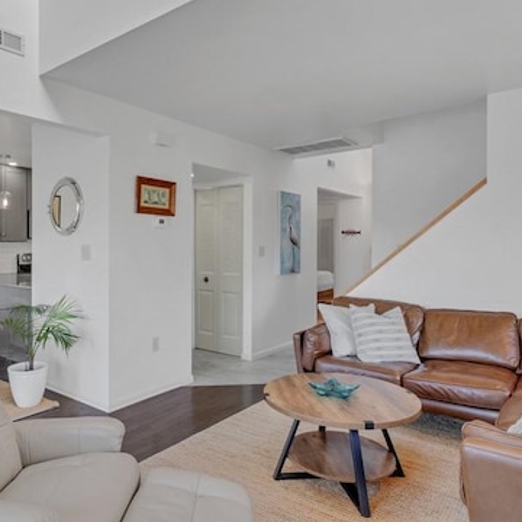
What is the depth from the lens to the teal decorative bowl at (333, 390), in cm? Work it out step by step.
Edges: (309, 383), (357, 390)
True span parallel to the image plane ~ 27.5 cm
Span in the image = sqrt((357 - 309)**2 + (390 - 383)**2) = 49 px
Focal length ~ 430 px
Distance = focal length * true span / span in the image = 430 * 27.5 / 49 = 241.3 cm
